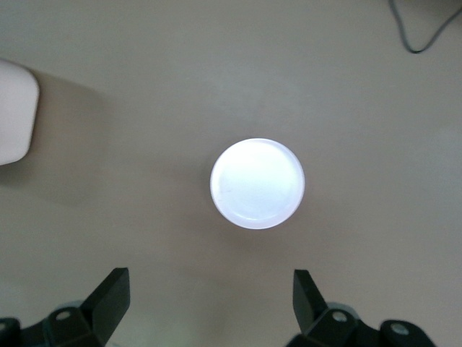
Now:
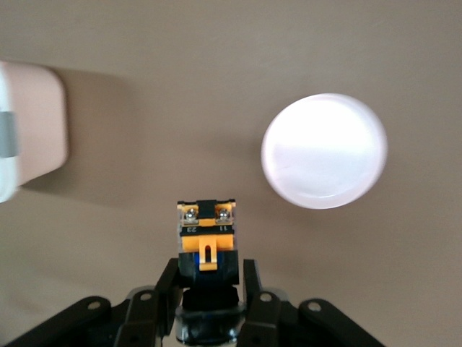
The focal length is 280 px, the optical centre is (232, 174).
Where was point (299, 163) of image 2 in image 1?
[239, 189]
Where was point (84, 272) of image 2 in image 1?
[20, 267]
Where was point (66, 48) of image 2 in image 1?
[51, 57]
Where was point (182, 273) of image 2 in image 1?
on the gripper
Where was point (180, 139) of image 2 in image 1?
[143, 154]
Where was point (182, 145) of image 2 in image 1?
[144, 160]
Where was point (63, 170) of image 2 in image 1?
[22, 164]
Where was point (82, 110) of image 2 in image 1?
[54, 113]
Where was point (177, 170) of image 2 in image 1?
[134, 181]
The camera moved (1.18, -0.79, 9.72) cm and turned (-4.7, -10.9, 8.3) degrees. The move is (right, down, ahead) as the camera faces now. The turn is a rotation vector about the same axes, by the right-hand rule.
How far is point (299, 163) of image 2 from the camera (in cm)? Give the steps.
In image 1: (239, 189)
Lens distortion: small
With the camera's turn undone = (239, 189) rotated by (4.7, 10.9, -8.3) degrees = (294, 161)
Disparity in x = 294 − 299 = -5 px, too small to triangulate
Depth ≈ 46.4 cm
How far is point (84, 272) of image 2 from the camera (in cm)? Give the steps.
In image 1: (20, 267)
Lens distortion: small
With the camera's turn undone = (20, 267) rotated by (4.7, 10.9, -8.3) degrees = (109, 256)
Disparity in x = 109 − 84 = 25 px
Pixels from centre = 109 − 232 = -123 px
Depth = (focal length × move right − pixels from centre × move ahead) / disparity = (280 × 1.18 − (-123) × 9.72) / 25 = (330.4 − (-1195.56)) / 25 = 1525.96 / 25 = 61.0 cm
